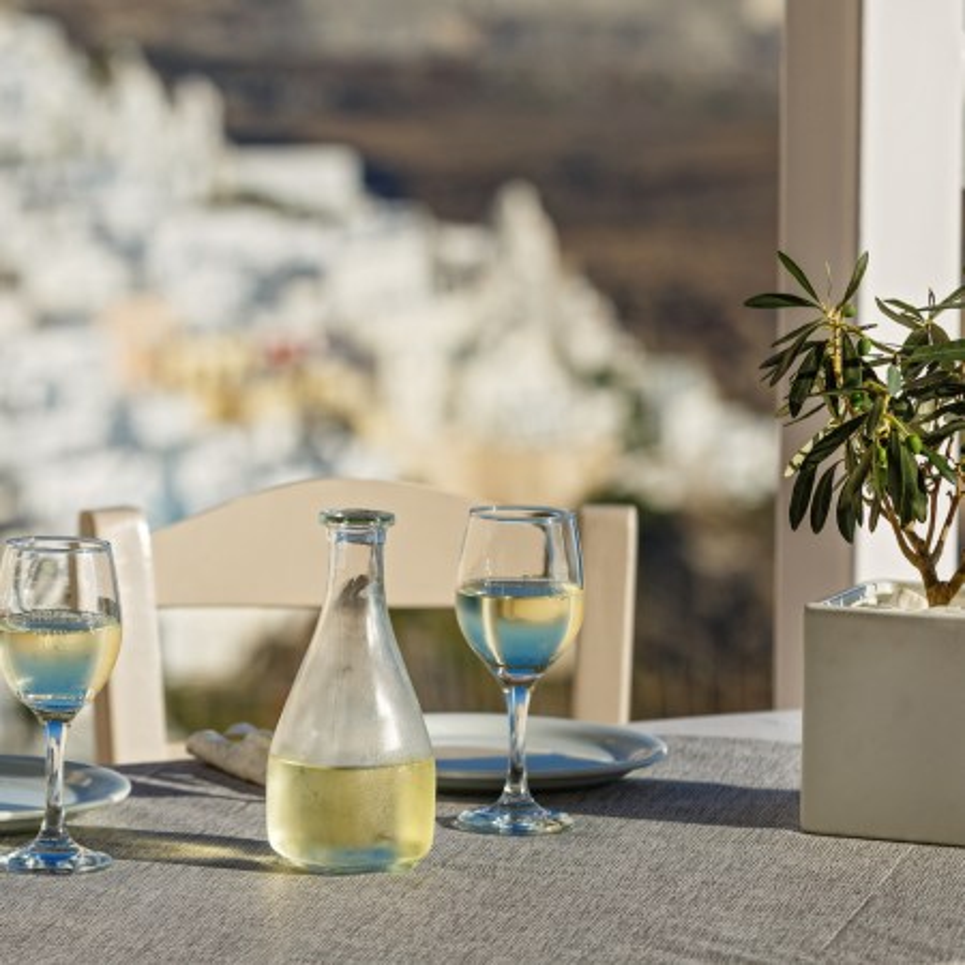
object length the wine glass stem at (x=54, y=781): 0.07 m
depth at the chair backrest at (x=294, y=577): 2.53 m
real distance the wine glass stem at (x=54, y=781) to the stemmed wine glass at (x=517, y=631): 0.29 m
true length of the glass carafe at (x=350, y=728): 0.20 m
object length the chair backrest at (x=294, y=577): 0.41 m
